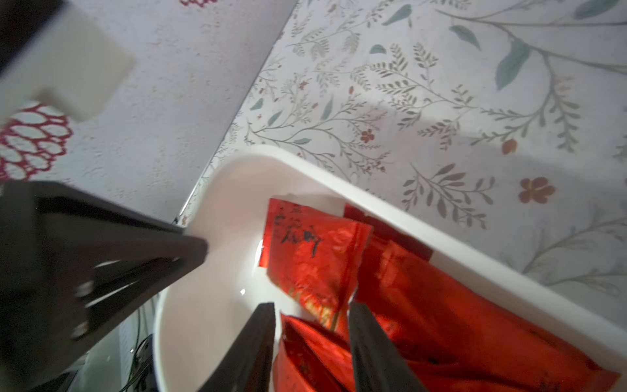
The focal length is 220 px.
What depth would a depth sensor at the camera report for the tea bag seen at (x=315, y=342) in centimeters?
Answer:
approx. 13.8 cm
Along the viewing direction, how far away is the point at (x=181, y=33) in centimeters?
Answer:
approx. 37.7 cm
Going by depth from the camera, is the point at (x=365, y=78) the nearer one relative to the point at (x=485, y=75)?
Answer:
no
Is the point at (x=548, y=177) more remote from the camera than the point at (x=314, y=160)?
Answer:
no
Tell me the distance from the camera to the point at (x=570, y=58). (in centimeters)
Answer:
approx. 14.5 cm
